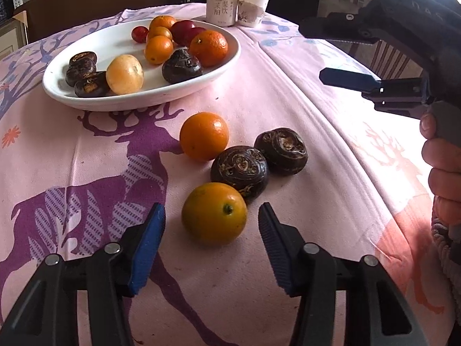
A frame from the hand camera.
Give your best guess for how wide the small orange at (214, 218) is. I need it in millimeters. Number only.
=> 34
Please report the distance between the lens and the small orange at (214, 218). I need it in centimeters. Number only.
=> 9.4
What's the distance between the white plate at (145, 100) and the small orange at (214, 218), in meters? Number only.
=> 0.116
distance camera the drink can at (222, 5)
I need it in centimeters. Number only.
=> 34.9
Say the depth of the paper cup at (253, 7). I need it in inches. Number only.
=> 13.9
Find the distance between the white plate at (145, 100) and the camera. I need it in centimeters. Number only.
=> 16.5
